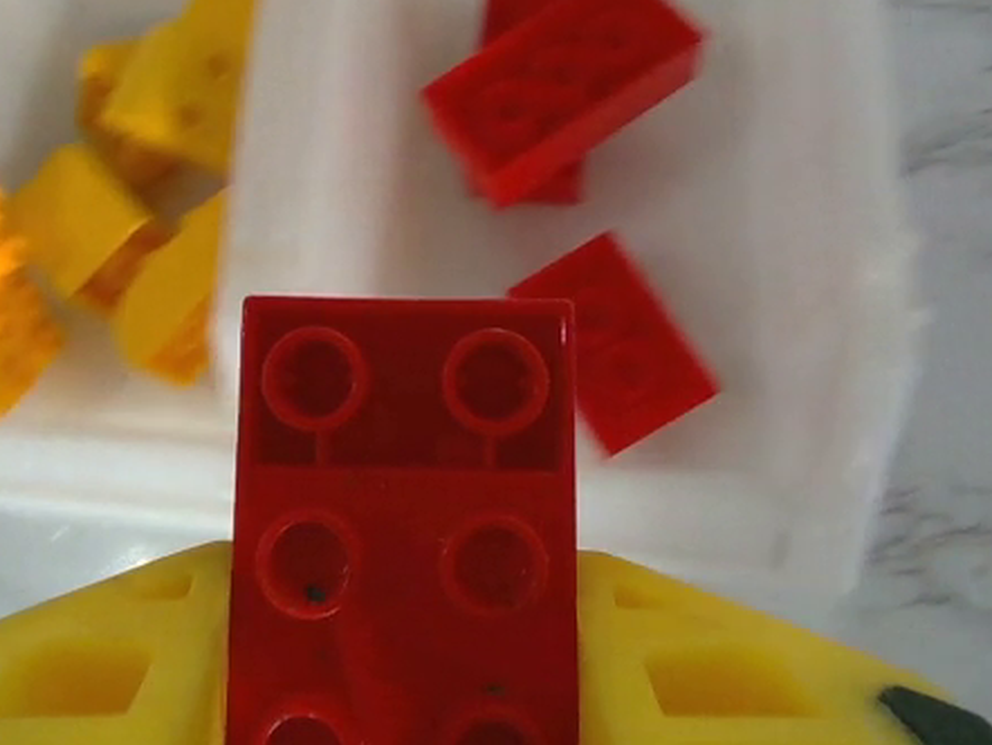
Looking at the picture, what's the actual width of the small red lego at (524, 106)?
3.5 cm, roughly.
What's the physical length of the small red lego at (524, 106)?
I'd say 6.5 cm.
